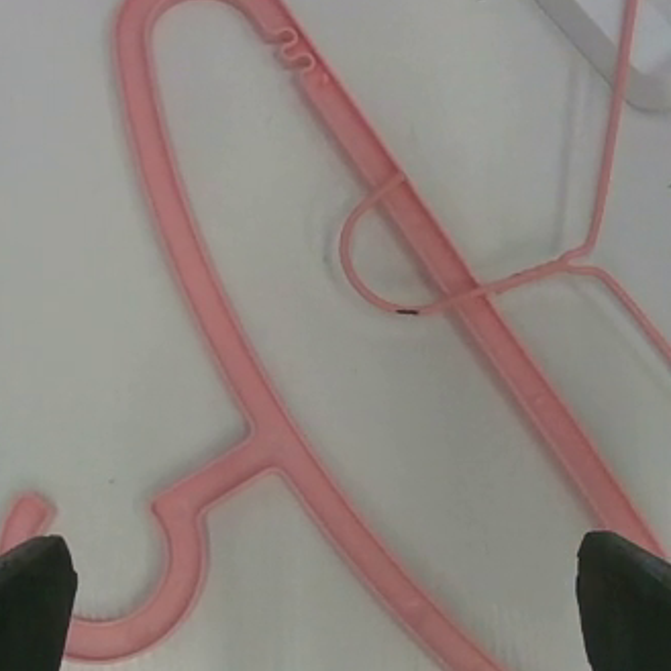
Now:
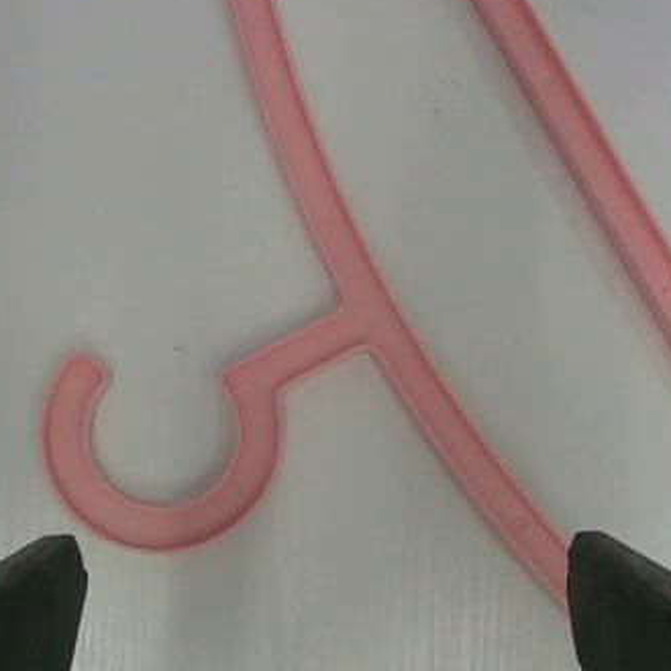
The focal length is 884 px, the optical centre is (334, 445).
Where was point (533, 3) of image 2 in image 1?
[403, 160]
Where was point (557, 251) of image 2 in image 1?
[438, 371]
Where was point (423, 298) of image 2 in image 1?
[323, 422]
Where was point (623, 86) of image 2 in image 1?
[486, 224]
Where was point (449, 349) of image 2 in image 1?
[348, 464]
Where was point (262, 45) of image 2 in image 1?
[171, 217]
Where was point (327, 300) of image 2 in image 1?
[238, 430]
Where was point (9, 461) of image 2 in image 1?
out of view
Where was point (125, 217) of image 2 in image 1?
[61, 373]
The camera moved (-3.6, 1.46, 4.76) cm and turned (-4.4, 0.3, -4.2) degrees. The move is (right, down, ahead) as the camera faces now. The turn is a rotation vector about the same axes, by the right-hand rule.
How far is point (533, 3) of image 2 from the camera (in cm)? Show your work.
Match in image 1: (403, 160)
Lens distortion: small
With the camera's turn undone = (403, 160) rotated by (4.4, -0.3, 4.2) degrees = (424, 89)
Disparity in x = 424 - 533 = -109 px
Pixels from centre = 424 - 334 = 90 px
Depth = (focal length * move right - pixels from centre * move ahead) / disparity = (884 * (-3.6) - 90 * 4.76) / (-109) = (-3182.4 - 428.4) / (-109) = -3610.8 / (-109) = 33.1 cm
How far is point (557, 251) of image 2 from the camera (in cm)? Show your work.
Match in image 1: (438, 371)
Lens distortion: small
With the camera's turn undone = (438, 371) rotated by (4.4, -0.3, 4.2) degrees = (442, 310)
Disparity in x = 442 - 557 = -115 px
Pixels from centre = 442 - 334 = 108 px
Depth = (focal length * move right - pixels from centre * move ahead) / disparity = (884 * (-3.6) - 108 * 4.76) / (-115) = (-3182.4 - 514.08) / (-115) = -3696.48 / (-115) = 32.1 cm
